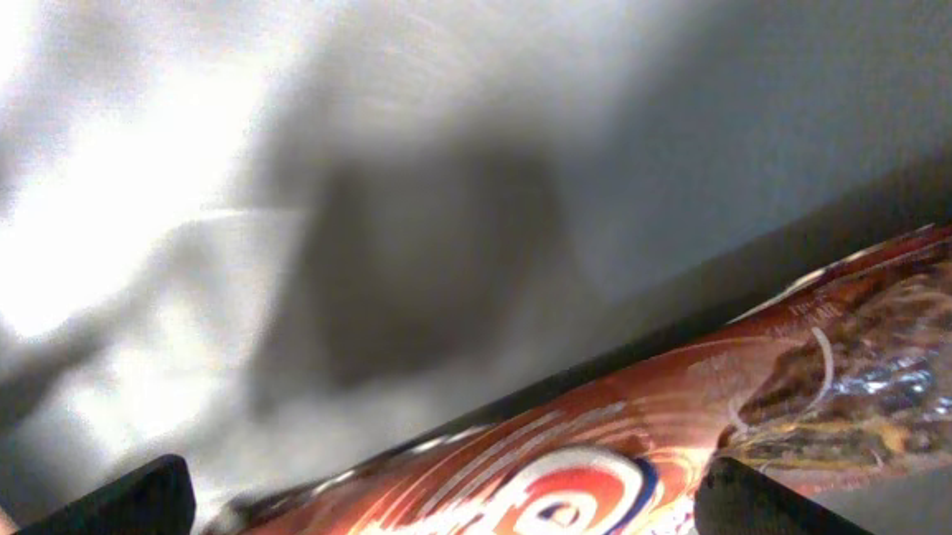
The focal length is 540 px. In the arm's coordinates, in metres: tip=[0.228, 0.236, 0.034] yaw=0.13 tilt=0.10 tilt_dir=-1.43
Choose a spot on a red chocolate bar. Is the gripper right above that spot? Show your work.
Red chocolate bar: pixel (515, 502)
Where the gripper would land: (435, 408)
Error right in the image ~ 0.016 m
Error up in the image ~ -0.014 m
Image right, in the arm's axes = (cos(yaw), sin(yaw)) = (cos(0.13), sin(0.13)) = (0.992, 0.130)
Image up, in the arm's axes = (-sin(yaw), cos(yaw)) = (-0.130, 0.992)
Move = error right * image right + error up * image up = 0.016 * (0.992, 0.130) + (-0.014) * (-0.130, 0.992) = (0.018, -0.012) m
Target = tip + move = (0.228, 0.236) + (0.018, -0.012) = (0.246, 0.224) m
Distance to move = sqrt(0.018**2 + (-0.012)**2) = 0.022 m
Lined up (within 0.02 m)? 0.022 >= 0.02, so no
